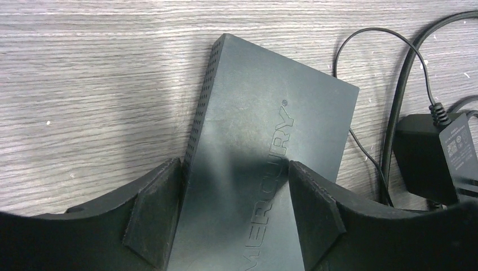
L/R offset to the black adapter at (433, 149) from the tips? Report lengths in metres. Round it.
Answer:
right 0.15 metres
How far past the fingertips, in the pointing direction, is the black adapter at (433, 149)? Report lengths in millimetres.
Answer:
27 millimetres
